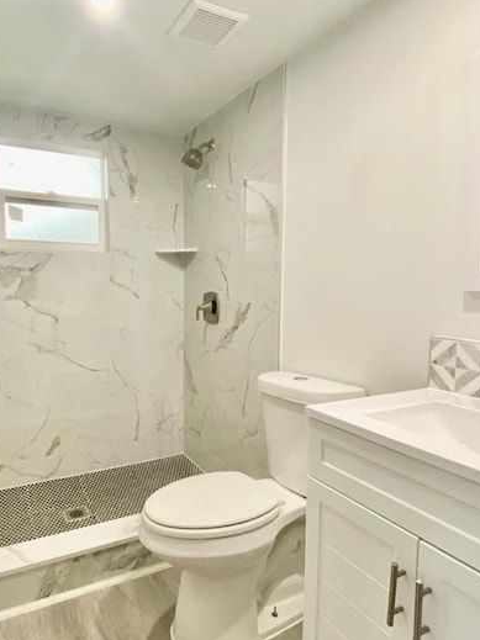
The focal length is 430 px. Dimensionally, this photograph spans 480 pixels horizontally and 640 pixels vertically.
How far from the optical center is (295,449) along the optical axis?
1.60 m

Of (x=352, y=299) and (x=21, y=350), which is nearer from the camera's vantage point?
(x=352, y=299)

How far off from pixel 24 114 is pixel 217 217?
1.16 metres

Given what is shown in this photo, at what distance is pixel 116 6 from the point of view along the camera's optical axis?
142cm

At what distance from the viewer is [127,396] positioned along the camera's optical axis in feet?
8.45

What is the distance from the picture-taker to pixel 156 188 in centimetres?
257

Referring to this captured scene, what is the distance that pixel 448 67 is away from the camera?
4.35 ft

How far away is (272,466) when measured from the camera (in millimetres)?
1713

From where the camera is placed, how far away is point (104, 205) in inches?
95.3

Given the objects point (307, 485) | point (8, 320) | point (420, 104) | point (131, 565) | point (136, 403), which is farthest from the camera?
point (136, 403)

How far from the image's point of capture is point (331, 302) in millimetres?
1717

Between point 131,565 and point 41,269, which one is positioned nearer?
point 131,565

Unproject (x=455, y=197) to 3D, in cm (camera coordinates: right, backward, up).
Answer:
(60, -131, 35)

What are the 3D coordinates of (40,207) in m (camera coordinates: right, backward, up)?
(-1.12, -2.28, 0.62)

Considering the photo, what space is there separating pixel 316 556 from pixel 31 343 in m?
1.82

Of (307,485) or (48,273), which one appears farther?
(48,273)

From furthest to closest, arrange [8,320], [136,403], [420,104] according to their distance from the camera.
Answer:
[136,403]
[8,320]
[420,104]

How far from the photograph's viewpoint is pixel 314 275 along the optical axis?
70.5 inches

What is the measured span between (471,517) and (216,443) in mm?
1772

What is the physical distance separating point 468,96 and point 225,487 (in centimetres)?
141

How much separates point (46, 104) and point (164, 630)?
2.41 metres

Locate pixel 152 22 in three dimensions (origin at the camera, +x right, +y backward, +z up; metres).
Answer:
(-0.32, -1.52, 1.06)

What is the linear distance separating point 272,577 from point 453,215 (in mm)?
1370
